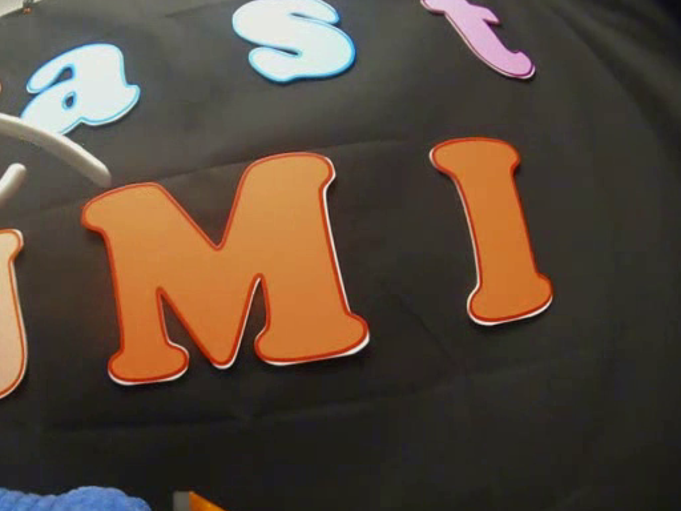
> please estimate depth for pixel (222, 95)
Report lengths in millimetres. Tell me briefly.
The camera is separated from pixel (222, 95) by 596 mm.
> Tell me if pixel (366, 144) is beyond 800 mm from the camera. (yes/no)
no
> Is pixel (483, 242) more remote from the camera than pixel (283, 450)? (yes/no)
yes
> What distance is there between pixel (184, 463) and pixel (483, 242) in millimetres? Tell me briefly.
From pixel (184, 463) to pixel (483, 242) it is 528 mm.
> Pick the farther one: pixel (158, 13) or pixel (184, 463). Tell me briefly.
Out of pixel (158, 13) and pixel (184, 463), the one further from the camera is pixel (158, 13).
> How far into the scene is pixel (146, 393), counting from the camera in millimetres? Tell me briefly.
The camera is separated from pixel (146, 393) by 485 mm.
> Estimate the distance that separates pixel (222, 95) and pixel (366, 144). Report lengths in millimetres. Tell me briefly.
The segment joining pixel (222, 95) and pixel (366, 144) has a length of 228 mm.
> How far from pixel (158, 13) is pixel (146, 393) in millimetres? Tell me briefly.
The vector from pixel (146, 393) to pixel (158, 13) has a length of 759 mm.
